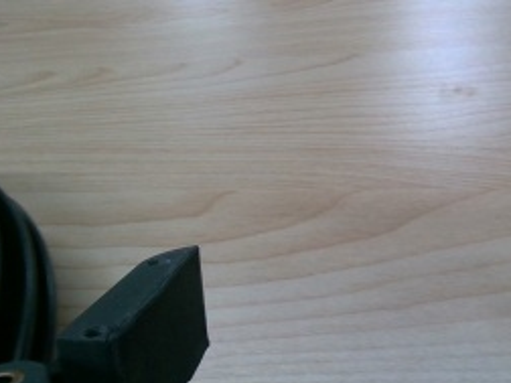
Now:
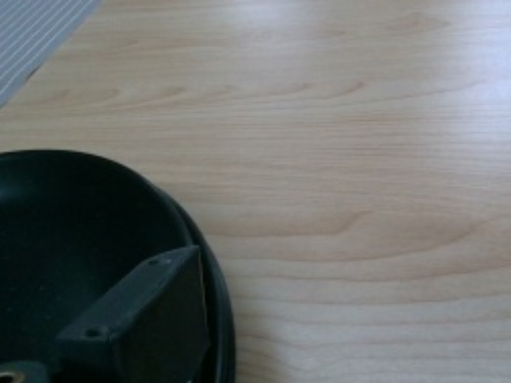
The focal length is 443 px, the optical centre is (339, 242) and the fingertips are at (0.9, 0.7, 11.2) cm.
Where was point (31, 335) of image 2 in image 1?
out of view
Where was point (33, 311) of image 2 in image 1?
out of view
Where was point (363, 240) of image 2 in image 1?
[224, 220]
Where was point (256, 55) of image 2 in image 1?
[134, 36]
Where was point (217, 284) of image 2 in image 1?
[49, 276]
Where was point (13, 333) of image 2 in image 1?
out of view
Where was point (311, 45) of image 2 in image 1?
[191, 24]
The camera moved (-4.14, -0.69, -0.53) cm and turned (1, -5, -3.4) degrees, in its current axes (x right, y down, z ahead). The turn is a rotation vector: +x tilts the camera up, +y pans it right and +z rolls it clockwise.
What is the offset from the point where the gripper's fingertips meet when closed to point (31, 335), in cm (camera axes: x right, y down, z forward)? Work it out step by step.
Match in image 1: out of view, so can't triangulate
Estimated depth ≈ 17.3 cm
Right of the camera ≈ -12.2 cm
Down from the camera ≈ 3.7 cm
From the fingertips = (right, down, depth) - fingertips = (-12.2, 3.7, 17.3) - (0.9, 0.7, 11.2) = (-13.1, 3.0, 6.1) cm
Would the fingertips close on that exact spot? no
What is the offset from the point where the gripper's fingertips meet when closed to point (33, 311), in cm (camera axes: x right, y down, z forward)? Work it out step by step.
Match in image 1: out of view, so can't triangulate
Estimated depth ≈ 17.7 cm
Right of the camera ≈ -12.4 cm
Down from the camera ≈ 2.8 cm
From the fingertips = (right, down, depth) - fingertips = (-12.4, 2.8, 17.7) - (0.9, 0.7, 11.2) = (-13.3, 2.1, 6.5) cm
Would the fingertips close on that exact spot? no
